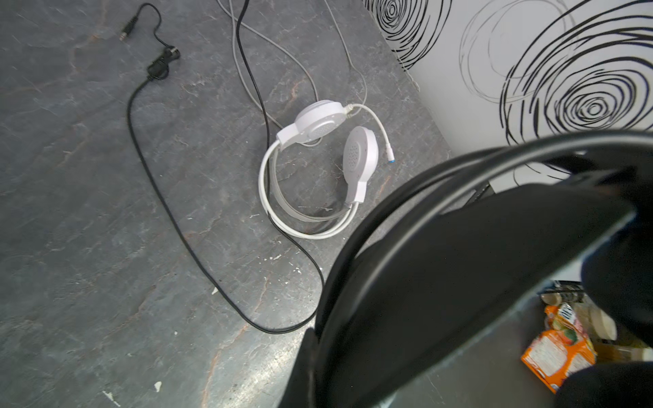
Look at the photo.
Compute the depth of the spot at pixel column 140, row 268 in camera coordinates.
approximately 11.8 in
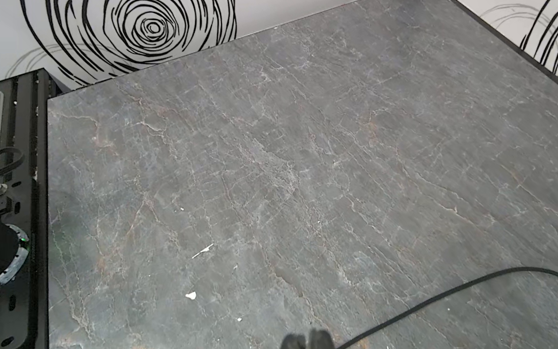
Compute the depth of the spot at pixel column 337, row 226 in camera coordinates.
approximately 14.8 in
